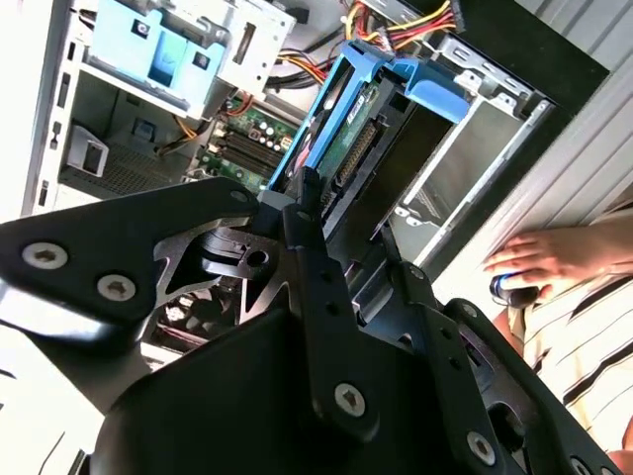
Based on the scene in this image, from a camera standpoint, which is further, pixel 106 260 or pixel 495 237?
pixel 495 237

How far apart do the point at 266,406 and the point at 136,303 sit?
0.093 ft

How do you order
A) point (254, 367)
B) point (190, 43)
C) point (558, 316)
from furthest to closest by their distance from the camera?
point (558, 316), point (190, 43), point (254, 367)

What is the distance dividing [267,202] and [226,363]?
0.066m

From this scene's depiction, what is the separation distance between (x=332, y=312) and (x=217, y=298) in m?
0.427

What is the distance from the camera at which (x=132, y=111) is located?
44.0 cm

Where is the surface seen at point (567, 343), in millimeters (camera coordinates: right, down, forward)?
(436, 187, 669)

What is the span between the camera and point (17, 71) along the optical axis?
26.9cm

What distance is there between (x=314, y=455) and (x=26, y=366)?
5.0 centimetres

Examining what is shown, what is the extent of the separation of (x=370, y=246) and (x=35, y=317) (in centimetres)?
10.6

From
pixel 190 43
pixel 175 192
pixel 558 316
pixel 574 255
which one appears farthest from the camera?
pixel 558 316

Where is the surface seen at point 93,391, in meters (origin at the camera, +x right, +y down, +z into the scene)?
(-0.035, 0.025, 0.061)

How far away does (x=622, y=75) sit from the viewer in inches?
17.50

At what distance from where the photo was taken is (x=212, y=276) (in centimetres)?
11.2

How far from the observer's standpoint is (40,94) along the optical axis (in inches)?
10.94

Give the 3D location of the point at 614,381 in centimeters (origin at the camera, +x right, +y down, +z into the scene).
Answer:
(46.6, 22.7, 60.2)

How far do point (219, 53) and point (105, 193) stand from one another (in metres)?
0.168

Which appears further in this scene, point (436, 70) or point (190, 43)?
point (190, 43)

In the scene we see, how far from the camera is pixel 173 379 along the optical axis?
6.2cm

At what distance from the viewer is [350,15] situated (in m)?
0.331

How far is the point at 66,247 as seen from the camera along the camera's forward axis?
0.070 meters

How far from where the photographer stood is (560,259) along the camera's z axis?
508mm

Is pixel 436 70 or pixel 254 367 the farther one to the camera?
pixel 436 70
